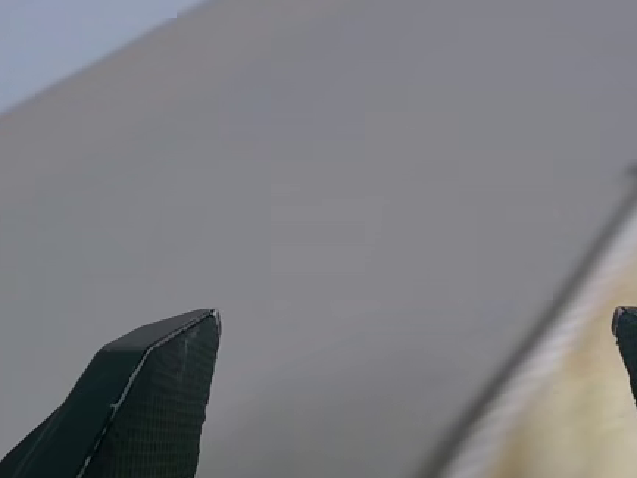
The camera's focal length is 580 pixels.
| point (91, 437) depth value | 6.4 centimetres |
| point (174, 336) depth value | 8.6 centimetres |
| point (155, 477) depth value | 7.5 centimetres |
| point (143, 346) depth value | 7.9 centimetres |
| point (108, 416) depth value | 6.6 centimetres |
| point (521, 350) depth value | 18.8 centimetres |
